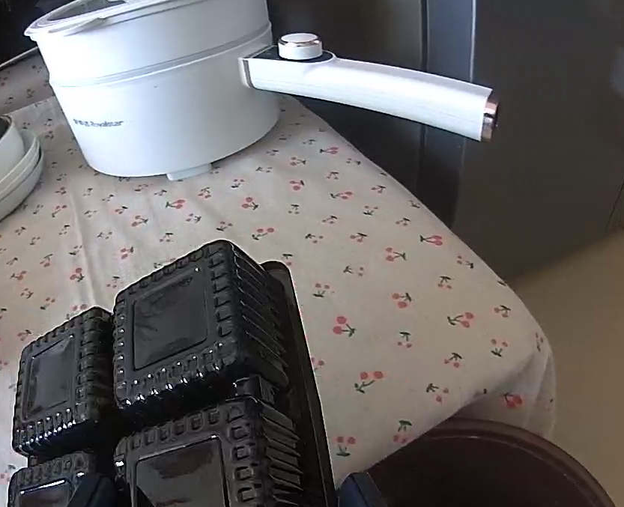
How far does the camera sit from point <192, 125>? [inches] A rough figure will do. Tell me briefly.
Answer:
Roughly 15 inches.
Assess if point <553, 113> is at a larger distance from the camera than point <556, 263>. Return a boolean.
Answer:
false
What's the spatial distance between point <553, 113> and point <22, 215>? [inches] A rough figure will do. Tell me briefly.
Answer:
Around 23 inches.
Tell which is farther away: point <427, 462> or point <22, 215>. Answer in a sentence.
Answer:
Point <22, 215> is the more distant one.
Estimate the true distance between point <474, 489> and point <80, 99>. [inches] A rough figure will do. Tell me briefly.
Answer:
Approximately 18 inches.
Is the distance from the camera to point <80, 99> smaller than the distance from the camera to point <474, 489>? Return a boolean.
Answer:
false
